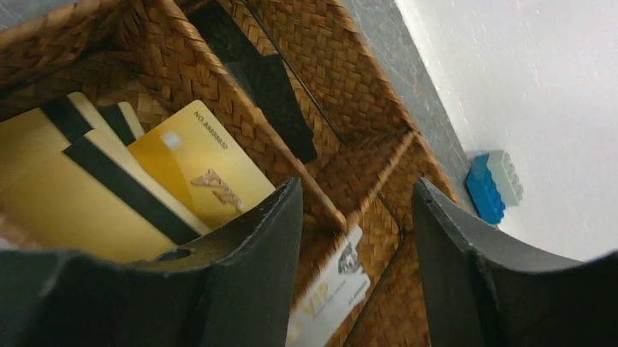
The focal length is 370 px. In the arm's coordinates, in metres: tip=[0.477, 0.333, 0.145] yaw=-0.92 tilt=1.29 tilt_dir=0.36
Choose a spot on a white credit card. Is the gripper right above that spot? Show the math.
White credit card: at (329, 296)
Going straight down, the gripper lands at: (226, 207)
Error right in the picture ≈ 0.088 m
Error up in the picture ≈ -0.058 m
Picture right, in the arm's axes = (cos(yaw), sin(yaw)) = (cos(-0.92), sin(-0.92)) = (0.606, -0.796)
Picture up, in the arm's axes = (-sin(yaw), cos(yaw)) = (0.796, 0.606)
Move = error right × picture right + error up × picture up = 0.088 × (0.606, -0.796) + (-0.058) × (0.796, 0.606) = (0.007, -0.105) m
Goal = tip + move = (0.477, 0.333) + (0.007, -0.105) = (0.484, 0.228) m
Distance to move = √(0.007² + (-0.105)²) = 0.105 m
Lined up (within 0.02 m)? 0.105 ≥ 0.02, so no
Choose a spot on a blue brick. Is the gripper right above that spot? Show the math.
Blue brick: at (492, 185)
Going straight down, the gripper lands at: (226, 207)
Error right in the picture ≈ 0.316 m
Error up in the picture ≈ 0.051 m
Picture right, in the arm's axes = (cos(yaw), sin(yaw)) = (cos(-0.92), sin(-0.92)) = (0.606, -0.796)
Picture up, in the arm's axes = (-sin(yaw), cos(yaw)) = (0.796, 0.606)
Move = error right × picture right + error up × picture up = 0.316 × (0.606, -0.796) + 0.051 × (0.796, 0.606) = (0.232, -0.221) m
Goal = tip + move = (0.477, 0.333) + (0.232, -0.221) = (0.709, 0.112) m
Distance to move = √(0.232² + (-0.221)²) = 0.320 m
Lined up (within 0.02 m)? 0.320 ≥ 0.02, so no
